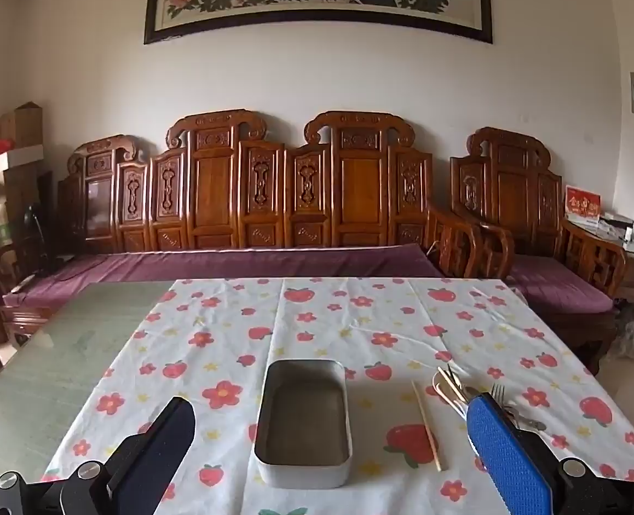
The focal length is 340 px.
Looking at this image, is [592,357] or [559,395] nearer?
[559,395]

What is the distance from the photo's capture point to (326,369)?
20.86 inches

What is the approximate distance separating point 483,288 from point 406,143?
34.97 inches

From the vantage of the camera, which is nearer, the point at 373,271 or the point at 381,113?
the point at 373,271

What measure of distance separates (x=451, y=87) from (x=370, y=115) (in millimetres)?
468

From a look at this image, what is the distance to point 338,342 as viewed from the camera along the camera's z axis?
66.9 cm

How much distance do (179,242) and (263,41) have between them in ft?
3.611

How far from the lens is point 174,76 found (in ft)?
4.851

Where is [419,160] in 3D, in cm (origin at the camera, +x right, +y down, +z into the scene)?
(49.0, -48.5, 154.3)

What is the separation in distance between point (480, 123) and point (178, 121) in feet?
5.058

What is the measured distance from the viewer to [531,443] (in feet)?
0.228

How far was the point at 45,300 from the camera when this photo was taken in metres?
1.111

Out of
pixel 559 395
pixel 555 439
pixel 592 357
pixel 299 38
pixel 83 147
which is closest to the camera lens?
pixel 555 439

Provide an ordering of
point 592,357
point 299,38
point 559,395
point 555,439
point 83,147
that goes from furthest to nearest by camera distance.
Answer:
point 83,147, point 299,38, point 592,357, point 559,395, point 555,439

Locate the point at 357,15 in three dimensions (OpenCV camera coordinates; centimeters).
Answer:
(18.0, -122.3, 135.7)

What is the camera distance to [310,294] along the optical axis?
2.878ft

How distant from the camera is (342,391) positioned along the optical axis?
0.509 metres

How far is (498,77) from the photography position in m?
1.428

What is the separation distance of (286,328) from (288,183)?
99.6cm

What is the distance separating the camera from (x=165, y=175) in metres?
1.581

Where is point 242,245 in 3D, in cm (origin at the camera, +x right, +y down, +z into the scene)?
(-36.1, -6.3, 160.7)

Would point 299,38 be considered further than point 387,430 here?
Yes

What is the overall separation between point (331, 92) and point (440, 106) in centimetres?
54.5
